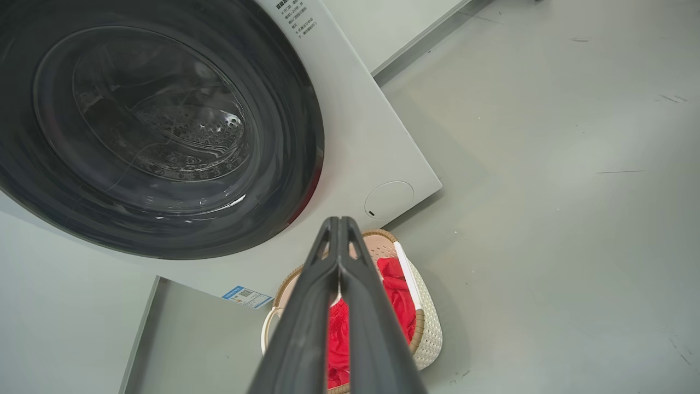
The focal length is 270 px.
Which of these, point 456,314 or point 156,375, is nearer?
point 456,314

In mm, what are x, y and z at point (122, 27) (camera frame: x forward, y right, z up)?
(301, -272, 226)

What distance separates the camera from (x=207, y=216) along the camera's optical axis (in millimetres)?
501

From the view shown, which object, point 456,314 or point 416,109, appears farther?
point 416,109

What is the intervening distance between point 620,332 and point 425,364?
25.5 centimetres

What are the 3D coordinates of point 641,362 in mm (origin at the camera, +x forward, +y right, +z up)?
(298, 341, -171)

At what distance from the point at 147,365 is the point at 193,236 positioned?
3.005 feet

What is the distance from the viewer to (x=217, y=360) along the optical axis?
79.9cm

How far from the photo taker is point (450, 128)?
0.717 metres

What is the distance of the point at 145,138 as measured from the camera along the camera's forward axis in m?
0.436

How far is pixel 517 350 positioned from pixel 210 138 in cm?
58.7

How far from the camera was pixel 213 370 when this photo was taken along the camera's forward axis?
0.783 m

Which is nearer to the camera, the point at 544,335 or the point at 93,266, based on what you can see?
the point at 544,335

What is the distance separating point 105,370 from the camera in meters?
0.896

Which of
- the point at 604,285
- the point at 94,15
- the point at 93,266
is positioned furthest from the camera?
the point at 93,266

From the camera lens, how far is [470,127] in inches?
26.45

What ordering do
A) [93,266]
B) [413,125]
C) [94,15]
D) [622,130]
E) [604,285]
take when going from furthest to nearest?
1. [93,266]
2. [413,125]
3. [622,130]
4. [604,285]
5. [94,15]

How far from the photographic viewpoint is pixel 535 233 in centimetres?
45.1

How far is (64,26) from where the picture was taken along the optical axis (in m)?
0.279

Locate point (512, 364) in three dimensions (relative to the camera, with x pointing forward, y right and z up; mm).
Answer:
(378, 228, -210)

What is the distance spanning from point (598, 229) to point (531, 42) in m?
0.582

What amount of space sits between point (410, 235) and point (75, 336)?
1175 millimetres

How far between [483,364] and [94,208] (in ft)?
2.233
